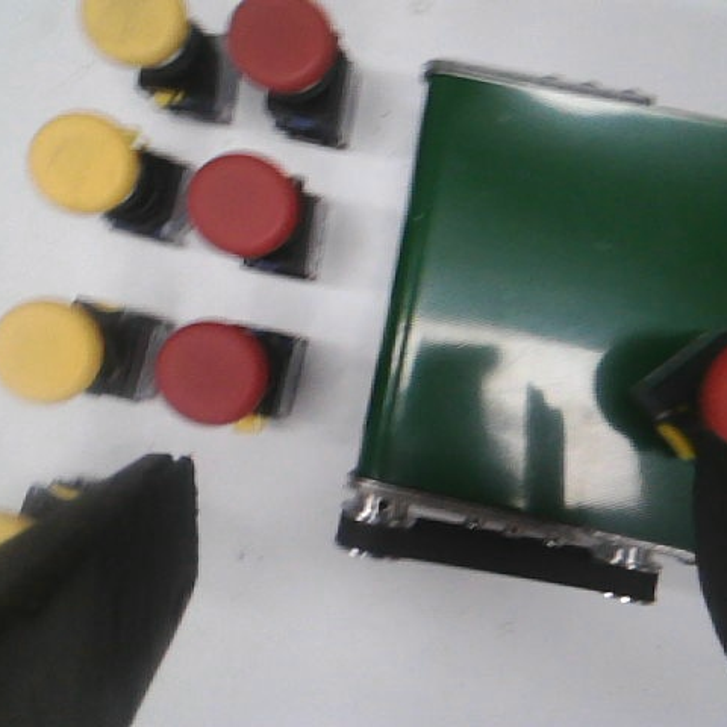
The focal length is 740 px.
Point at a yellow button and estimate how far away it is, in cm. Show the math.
Location: (46, 341)
Opposite edges: (46, 300), (46, 402)
Apparent size = 402 − 300 = 102 px
True size ≈ 3.5 cm
Depth = focal length × true size ÷ apparent size = 740 × 3.5 ÷ 102 = 25.4 cm
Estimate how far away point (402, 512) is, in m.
0.259
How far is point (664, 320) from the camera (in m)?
0.258
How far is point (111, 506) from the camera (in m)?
0.092
